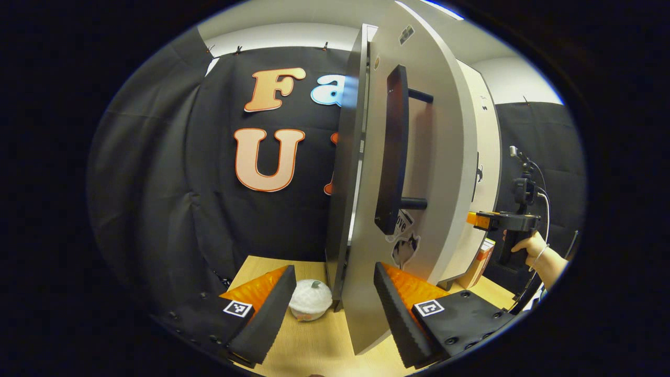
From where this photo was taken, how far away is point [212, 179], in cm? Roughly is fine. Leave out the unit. 65
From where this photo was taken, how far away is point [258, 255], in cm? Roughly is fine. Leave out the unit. 77
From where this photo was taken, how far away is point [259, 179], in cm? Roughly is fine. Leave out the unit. 68
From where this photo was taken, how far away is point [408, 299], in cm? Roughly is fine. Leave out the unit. 7
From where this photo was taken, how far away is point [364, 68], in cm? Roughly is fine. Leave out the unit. 28
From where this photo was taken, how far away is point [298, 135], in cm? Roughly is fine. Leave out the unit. 67
